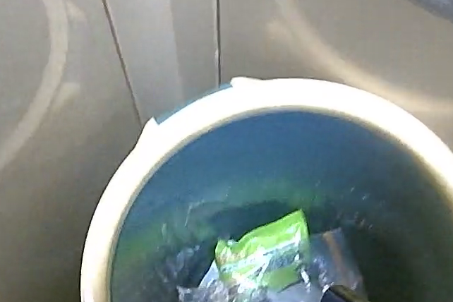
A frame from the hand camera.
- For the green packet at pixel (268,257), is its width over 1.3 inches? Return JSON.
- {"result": true}
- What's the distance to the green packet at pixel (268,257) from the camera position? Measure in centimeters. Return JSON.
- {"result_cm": 54}
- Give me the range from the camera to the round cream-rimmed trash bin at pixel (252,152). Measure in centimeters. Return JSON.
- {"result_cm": 44}
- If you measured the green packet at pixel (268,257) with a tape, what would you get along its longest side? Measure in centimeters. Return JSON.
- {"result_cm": 10}
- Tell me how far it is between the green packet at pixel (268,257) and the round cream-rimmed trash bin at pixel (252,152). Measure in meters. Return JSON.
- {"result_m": 0.15}
